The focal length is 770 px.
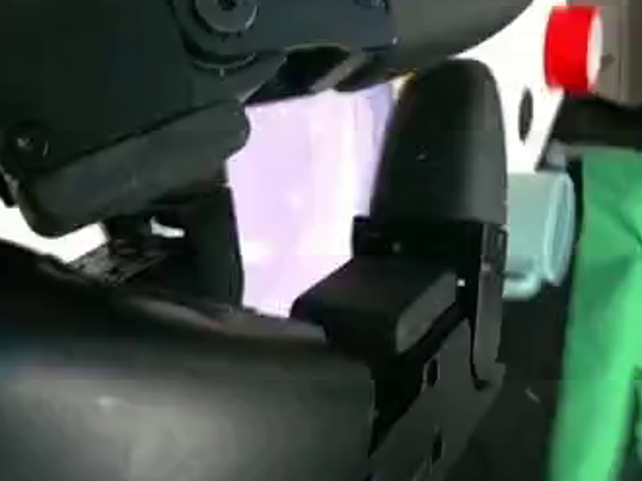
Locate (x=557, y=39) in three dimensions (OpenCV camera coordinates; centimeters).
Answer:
(24.8, -21.0, 77.3)

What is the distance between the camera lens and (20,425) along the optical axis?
0.058 m

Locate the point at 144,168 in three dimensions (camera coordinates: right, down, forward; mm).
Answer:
(-16, -7, 73)

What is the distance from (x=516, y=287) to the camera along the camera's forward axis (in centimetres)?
52.3

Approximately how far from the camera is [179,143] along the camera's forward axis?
75 millimetres

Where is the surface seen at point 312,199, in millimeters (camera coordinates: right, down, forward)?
(-4, -22, 398)

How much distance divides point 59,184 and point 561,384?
3.112ft

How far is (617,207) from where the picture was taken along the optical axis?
1.108 metres

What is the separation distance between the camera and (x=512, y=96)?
71.3 centimetres

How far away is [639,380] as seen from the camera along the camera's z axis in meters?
1.111

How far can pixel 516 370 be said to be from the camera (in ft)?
3.192

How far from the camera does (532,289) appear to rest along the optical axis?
52.4cm

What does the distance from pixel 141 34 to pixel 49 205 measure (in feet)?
0.059

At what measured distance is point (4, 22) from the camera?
6.7 cm
